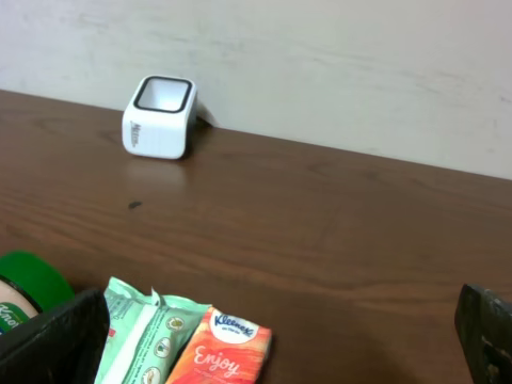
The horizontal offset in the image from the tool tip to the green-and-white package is 8.3 cm to the left.
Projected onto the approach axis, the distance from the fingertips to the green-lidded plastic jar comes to 9.5 cm.
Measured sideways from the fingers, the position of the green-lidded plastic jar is 16.1 cm to the left.
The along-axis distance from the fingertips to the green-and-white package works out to 10.4 cm.
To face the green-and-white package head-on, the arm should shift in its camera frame down.
